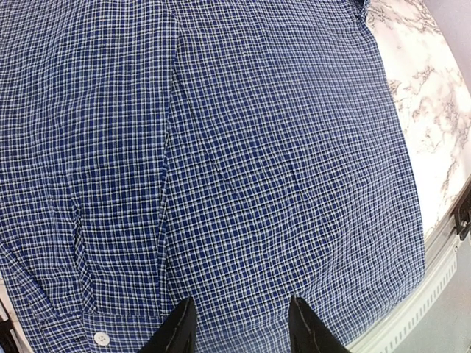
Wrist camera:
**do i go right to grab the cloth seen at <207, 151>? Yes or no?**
no

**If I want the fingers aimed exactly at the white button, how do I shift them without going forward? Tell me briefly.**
Roughly 4.2 inches to the left and 3.2 inches down.

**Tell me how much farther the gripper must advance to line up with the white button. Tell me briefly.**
I'd say 0.7 inches.

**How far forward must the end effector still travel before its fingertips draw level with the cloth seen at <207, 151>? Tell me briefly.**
Roughly 4.7 inches ahead of the tips.

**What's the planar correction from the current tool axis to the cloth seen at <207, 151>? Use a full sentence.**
The gripper should go 1.1 inches to the left and 1.2 inches up.

